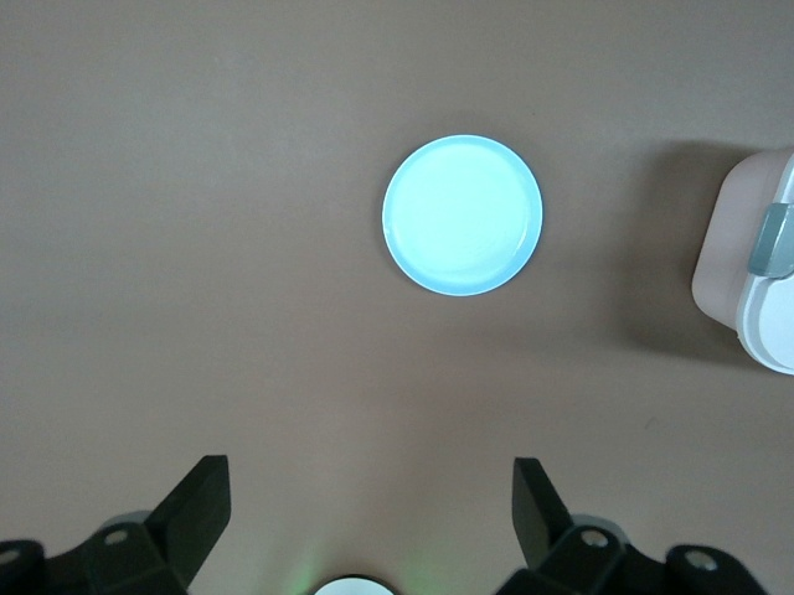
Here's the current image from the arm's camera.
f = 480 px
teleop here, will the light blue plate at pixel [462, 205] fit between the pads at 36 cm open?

yes

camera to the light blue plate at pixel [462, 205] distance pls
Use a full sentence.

Relative to the camera, the light blue plate at pixel [462, 205] sits at a depth of 566 mm.

